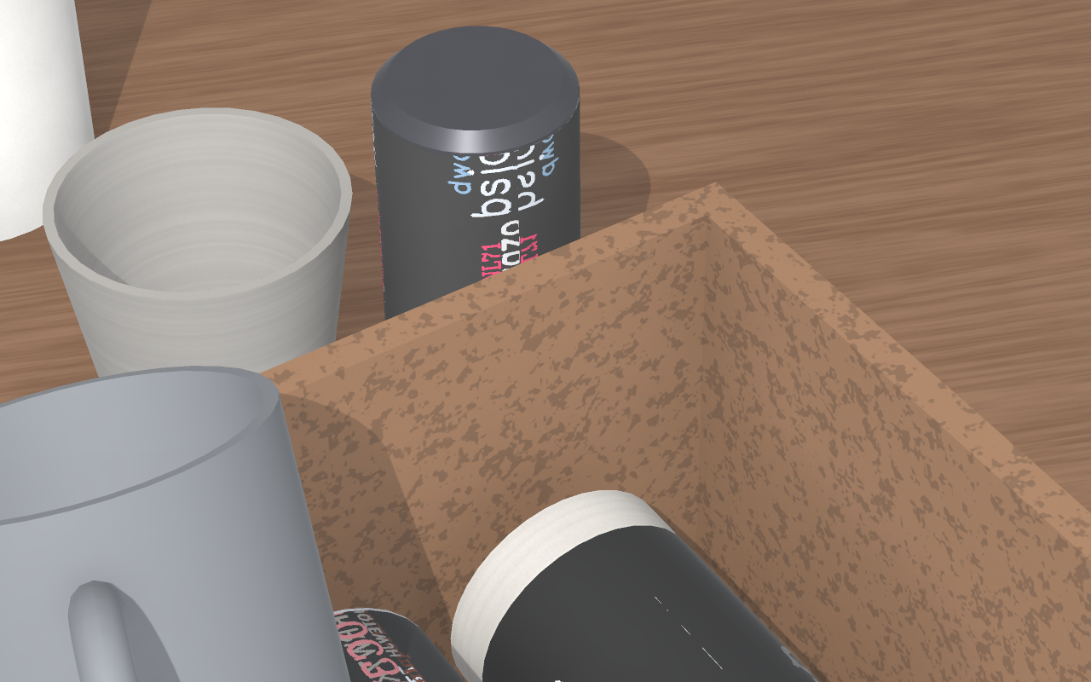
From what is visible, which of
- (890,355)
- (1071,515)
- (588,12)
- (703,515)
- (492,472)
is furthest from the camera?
(588,12)

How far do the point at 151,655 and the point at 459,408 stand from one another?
170 mm

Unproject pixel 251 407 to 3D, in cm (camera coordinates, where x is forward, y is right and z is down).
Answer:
(57.4, -6.0, 1.3)

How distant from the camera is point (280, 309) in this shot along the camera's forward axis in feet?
2.422

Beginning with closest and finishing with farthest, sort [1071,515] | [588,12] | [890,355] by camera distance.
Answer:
[1071,515]
[890,355]
[588,12]

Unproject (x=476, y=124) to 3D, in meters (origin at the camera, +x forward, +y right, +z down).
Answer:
(0.695, -0.017, -0.054)

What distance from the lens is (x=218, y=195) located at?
0.797m

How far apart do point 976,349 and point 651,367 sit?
157 mm

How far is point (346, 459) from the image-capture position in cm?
66.6

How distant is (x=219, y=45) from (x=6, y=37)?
131 millimetres

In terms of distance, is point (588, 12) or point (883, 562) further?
point (588, 12)

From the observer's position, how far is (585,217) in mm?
881

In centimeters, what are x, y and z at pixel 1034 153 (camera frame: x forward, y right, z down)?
(90.2, 15.7, -6.0)

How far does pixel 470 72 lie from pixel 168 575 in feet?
0.742

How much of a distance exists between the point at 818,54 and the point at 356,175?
165 millimetres

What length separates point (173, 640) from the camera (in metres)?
0.524

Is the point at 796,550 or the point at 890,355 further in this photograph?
the point at 796,550

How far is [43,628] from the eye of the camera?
51.8 centimetres

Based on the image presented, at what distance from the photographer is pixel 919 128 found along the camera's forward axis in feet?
2.997

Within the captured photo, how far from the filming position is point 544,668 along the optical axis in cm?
66.7

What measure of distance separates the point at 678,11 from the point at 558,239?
10.25 inches

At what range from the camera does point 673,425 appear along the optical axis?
0.729 meters
